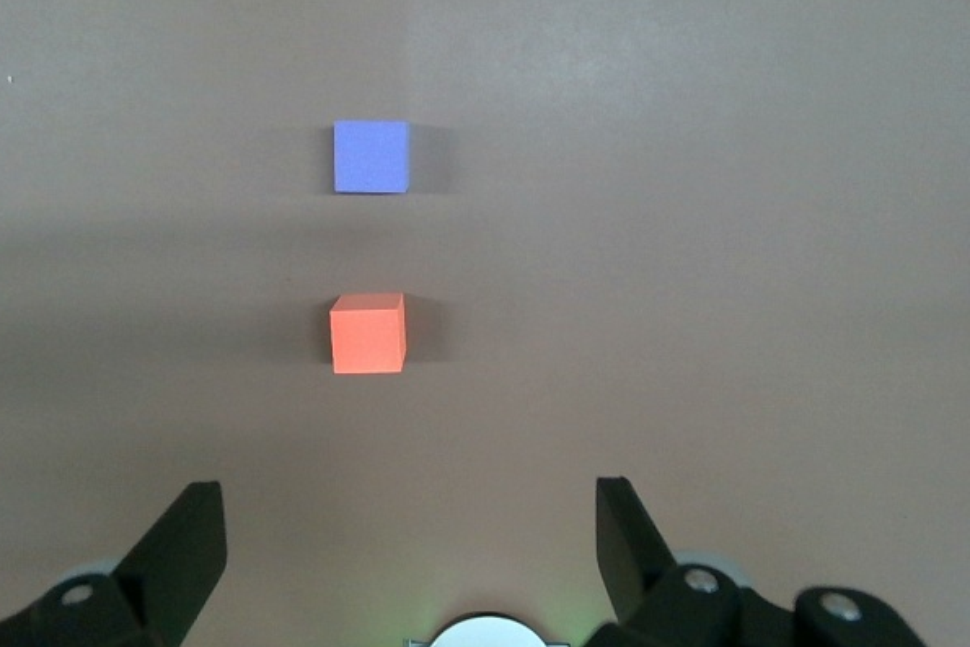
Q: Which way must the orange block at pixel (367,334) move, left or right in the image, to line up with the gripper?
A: right
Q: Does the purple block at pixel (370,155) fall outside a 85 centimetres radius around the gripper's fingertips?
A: nope
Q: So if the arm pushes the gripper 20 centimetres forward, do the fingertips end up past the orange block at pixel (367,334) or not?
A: nope
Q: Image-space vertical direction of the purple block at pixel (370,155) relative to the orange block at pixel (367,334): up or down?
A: up
